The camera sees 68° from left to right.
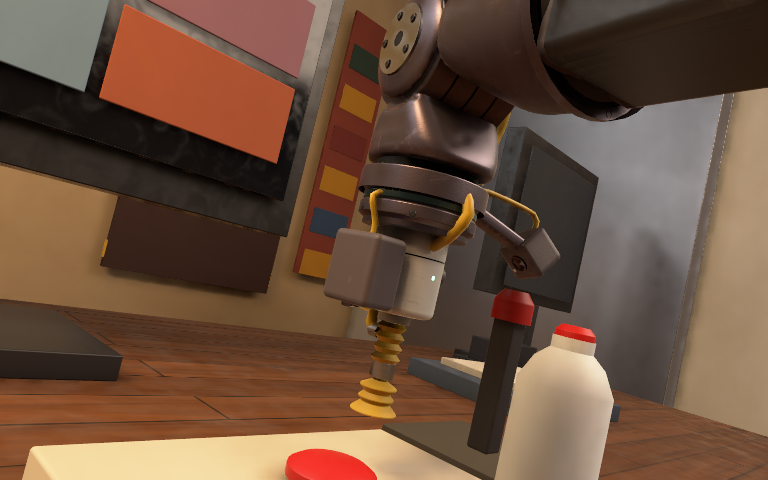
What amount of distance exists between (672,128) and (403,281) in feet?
7.16

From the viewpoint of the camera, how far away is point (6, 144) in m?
0.61

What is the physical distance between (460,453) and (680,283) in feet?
5.59

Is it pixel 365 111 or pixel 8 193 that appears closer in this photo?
pixel 8 193

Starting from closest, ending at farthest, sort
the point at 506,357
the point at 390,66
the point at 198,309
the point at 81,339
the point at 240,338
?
1. the point at 390,66
2. the point at 506,357
3. the point at 81,339
4. the point at 240,338
5. the point at 198,309

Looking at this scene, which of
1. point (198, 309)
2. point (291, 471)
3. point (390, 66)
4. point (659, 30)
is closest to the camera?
point (659, 30)

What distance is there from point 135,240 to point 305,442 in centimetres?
217.1

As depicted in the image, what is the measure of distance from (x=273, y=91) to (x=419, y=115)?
22.59 inches

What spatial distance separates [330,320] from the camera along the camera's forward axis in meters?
3.17

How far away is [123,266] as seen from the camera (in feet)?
7.40

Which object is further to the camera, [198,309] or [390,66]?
[198,309]

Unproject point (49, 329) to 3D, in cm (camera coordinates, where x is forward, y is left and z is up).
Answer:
(69.0, 40.6, -10.9)

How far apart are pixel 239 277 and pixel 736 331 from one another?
201.5cm

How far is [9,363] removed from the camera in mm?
565

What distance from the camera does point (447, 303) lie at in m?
2.67

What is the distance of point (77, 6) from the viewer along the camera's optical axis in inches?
24.33

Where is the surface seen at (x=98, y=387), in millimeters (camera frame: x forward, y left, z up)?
(607, 305, -158)

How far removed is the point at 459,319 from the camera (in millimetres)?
2604

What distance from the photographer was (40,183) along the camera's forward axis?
82.15 inches

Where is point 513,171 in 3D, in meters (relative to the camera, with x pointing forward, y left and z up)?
(1.567, -0.358, 0.189)

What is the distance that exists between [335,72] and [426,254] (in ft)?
9.38

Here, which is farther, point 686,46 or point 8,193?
point 8,193

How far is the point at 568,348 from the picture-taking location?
17.53 inches
